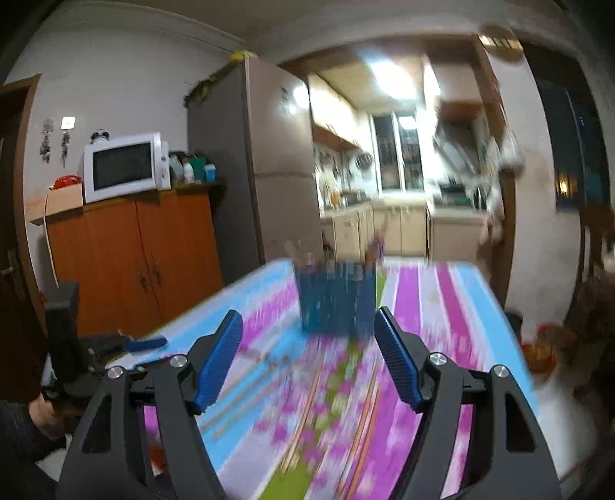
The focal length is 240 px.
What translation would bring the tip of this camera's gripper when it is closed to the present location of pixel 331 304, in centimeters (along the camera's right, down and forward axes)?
(3.8, 4.9, 26.7)

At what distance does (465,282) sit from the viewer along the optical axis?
0.56 metres

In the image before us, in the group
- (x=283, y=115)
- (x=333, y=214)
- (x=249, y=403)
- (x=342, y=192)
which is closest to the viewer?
(x=249, y=403)

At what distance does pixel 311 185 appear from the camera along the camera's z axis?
1419 mm

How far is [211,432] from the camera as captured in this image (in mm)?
226

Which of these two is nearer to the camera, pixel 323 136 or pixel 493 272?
pixel 493 272

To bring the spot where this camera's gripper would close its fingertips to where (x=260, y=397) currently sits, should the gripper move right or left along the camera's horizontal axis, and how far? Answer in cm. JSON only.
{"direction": "left", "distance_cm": 7.3}

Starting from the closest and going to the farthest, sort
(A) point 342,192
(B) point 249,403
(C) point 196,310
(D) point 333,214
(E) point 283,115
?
(B) point 249,403
(C) point 196,310
(E) point 283,115
(D) point 333,214
(A) point 342,192

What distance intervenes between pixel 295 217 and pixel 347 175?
2.56m

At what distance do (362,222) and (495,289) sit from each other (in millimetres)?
1663

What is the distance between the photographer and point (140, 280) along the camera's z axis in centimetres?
78.3

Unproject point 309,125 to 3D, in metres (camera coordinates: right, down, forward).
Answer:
(0.003, -0.833, 1.364)

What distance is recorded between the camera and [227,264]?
50.26 inches

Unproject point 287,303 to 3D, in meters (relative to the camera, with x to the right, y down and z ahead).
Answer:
(-0.054, 0.125, 0.593)

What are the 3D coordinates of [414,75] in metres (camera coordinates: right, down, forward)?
(1.189, -2.008, 1.884)

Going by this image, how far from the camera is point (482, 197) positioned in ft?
4.99

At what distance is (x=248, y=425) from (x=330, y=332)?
0.748ft

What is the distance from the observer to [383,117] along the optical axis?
122.92 inches

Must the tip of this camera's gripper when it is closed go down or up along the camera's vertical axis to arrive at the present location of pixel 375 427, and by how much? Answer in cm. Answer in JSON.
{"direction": "down", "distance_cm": 17.6}

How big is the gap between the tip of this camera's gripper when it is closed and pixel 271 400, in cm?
24.3

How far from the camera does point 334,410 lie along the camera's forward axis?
26.5cm

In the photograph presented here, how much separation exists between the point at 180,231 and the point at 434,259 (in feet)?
5.46

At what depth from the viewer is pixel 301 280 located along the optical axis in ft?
1.35

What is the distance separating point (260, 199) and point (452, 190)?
6.053ft

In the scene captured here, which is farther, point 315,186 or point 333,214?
point 333,214

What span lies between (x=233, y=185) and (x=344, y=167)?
2.77 metres

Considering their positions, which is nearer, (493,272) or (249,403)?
(249,403)
